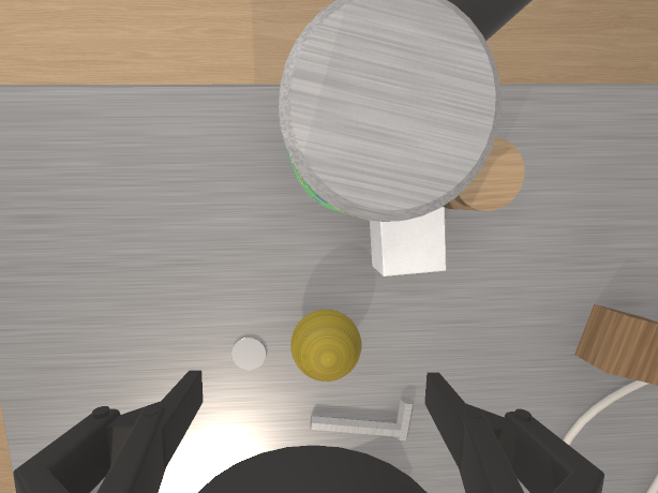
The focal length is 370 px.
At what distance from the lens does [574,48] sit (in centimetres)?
88.2

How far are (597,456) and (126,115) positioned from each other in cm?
39.5

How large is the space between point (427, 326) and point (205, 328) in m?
0.147

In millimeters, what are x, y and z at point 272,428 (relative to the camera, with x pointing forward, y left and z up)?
(246, 39, -126)

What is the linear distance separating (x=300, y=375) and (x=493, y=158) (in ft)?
0.578

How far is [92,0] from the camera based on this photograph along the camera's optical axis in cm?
80.2

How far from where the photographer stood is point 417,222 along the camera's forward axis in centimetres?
19.9

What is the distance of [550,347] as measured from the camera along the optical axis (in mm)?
252

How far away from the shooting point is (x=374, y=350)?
0.801ft

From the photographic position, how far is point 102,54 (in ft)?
2.675

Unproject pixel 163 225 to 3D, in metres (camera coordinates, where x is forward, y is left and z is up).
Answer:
(0.225, 0.103, 0.012)

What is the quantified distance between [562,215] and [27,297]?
34.5 cm

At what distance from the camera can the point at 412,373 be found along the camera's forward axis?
0.248 meters

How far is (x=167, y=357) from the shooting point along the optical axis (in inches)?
9.27
